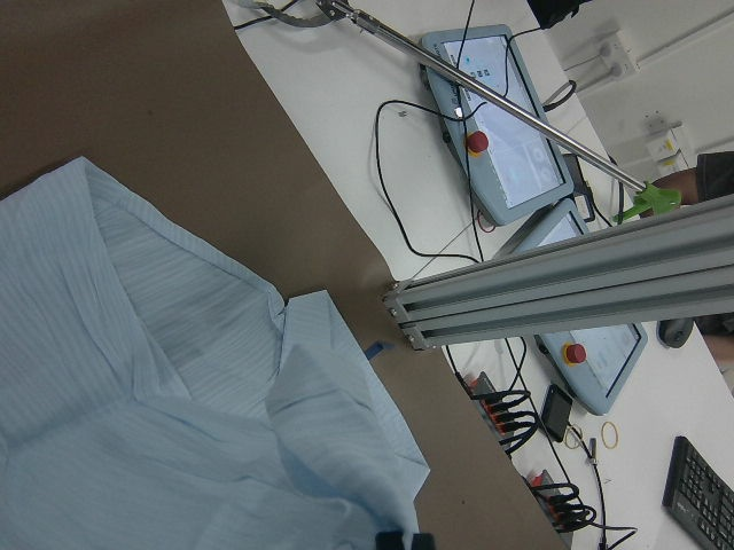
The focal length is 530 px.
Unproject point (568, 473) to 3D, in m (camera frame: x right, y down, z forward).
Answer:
(0.296, 0.290, 0.789)

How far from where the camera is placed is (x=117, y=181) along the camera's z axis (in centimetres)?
40.0

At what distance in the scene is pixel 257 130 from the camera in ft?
1.571

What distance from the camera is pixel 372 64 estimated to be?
28.28 inches

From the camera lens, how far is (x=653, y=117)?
6.978 ft

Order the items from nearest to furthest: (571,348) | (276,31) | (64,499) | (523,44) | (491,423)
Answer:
(64,499) → (276,31) → (491,423) → (571,348) → (523,44)

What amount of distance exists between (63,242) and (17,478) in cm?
15.5

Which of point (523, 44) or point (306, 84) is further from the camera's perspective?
point (523, 44)

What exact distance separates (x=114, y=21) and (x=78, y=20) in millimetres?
26

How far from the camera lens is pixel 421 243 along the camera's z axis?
711mm

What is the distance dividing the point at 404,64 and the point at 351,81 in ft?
0.351

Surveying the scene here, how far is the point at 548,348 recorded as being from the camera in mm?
782

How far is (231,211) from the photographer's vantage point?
450mm

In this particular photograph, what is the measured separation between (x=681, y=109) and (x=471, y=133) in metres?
1.746

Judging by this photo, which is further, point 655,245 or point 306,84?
point 306,84

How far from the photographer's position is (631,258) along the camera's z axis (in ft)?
1.095

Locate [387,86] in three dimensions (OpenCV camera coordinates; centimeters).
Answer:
(2.6, -26.1, 72.7)

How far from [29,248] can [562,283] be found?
0.364 meters

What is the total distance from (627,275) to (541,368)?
494mm

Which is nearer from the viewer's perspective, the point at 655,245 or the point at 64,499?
the point at 655,245

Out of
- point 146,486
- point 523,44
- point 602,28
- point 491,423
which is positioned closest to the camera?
point 146,486

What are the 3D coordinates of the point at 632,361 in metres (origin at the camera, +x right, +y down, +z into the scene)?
(0.443, 0.140, 0.893)

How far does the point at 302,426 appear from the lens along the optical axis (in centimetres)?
20.9
